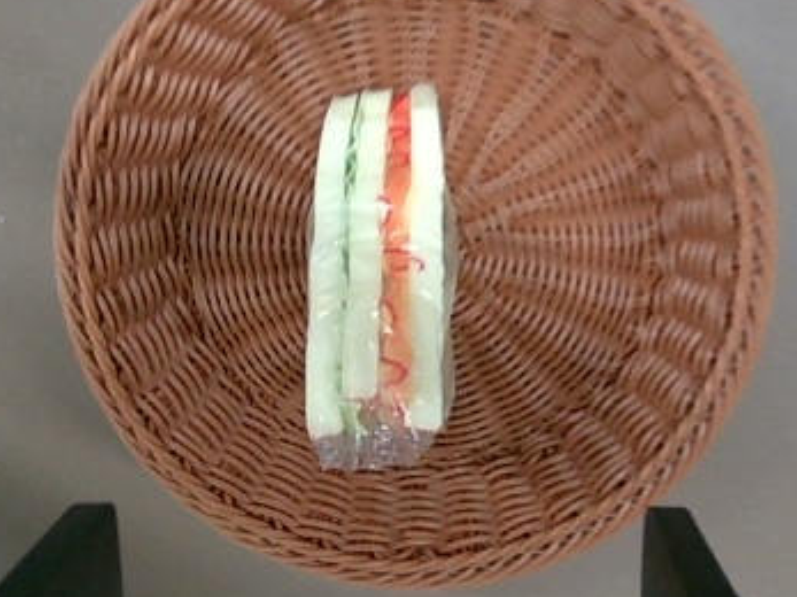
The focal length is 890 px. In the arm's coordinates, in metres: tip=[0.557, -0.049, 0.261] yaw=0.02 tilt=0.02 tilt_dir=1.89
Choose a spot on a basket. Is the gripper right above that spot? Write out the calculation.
Basket: at (609, 171)
Where the gripper would land: (420, 322)
Error right in the picture ≈ 0.081 m
Error up in the picture ≈ 0.046 m
Picture right, in the arm's axes = (cos(yaw), sin(yaw)) = (cos(0.02), sin(0.02)) = (1.000, 0.020)
Picture up, in the arm's axes = (-sin(yaw), cos(yaw)) = (-0.020, 1.000)
Move = error right × picture right + error up × picture up = 0.081 × (1.000, 0.020) + 0.046 × (-0.020, 1.000) = (0.080, 0.048) m
Target = tip + move = (0.557, -0.049) + (0.080, 0.048) = (0.637, -0.001) m
Distance to move = √(0.080² + 0.048²) = 0.093 m
Lined up (within 0.02 m)? 0.093 ≥ 0.02, so no
